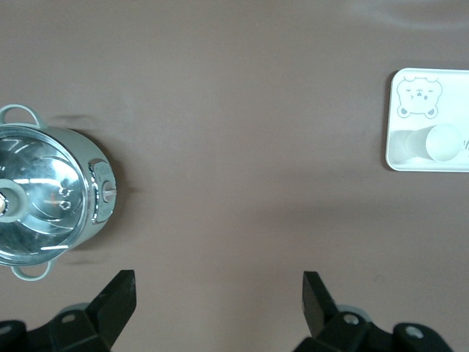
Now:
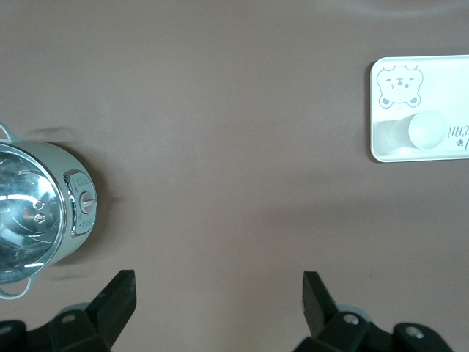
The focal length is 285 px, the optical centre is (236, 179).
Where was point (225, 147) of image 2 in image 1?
[244, 146]
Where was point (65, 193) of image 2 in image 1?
[89, 181]
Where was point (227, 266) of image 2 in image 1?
[238, 262]
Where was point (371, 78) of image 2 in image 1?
[392, 88]
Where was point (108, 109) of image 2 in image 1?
[132, 100]
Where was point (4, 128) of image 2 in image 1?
[33, 113]
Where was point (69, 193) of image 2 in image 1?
[93, 181]
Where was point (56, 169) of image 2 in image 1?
[81, 156]
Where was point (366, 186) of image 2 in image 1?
[378, 193]
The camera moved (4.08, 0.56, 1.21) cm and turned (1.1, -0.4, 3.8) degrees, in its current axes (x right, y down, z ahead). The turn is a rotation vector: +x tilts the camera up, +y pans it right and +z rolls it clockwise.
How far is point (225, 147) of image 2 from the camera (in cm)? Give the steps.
Same point in image 1: (244, 146)
Lens distortion: small
Without the rotation = (244, 146) rotated by (-1.1, 0.4, -3.8) degrees = (244, 151)
Shift in x = 244 - 225 = 19 px
Pixels from centre = 244 - 236 = 8 px
Depth = (focal length × move right - pixels from centre × move ahead) / shift = (285 × 4.08 - 8 × 1.21) / 19 = (1162.8 - 9.68) / 19 = 1153.12 / 19 = 60.7 cm
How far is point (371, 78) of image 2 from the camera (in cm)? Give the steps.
Same point in image 1: (392, 88)
Lens distortion: small
Without the rotation = (392, 88) rotated by (-1.1, 0.4, -3.8) degrees = (387, 84)
Shift in x = 387 - 371 = 16 px
Pixels from centre = 387 - 236 = 151 px
Depth = (focal length × move right - pixels from centre × move ahead) / shift = (285 × 4.08 - 151 × 1.21) / 16 = (1162.8 - 182.71) / 16 = 980.09 / 16 = 61.3 cm
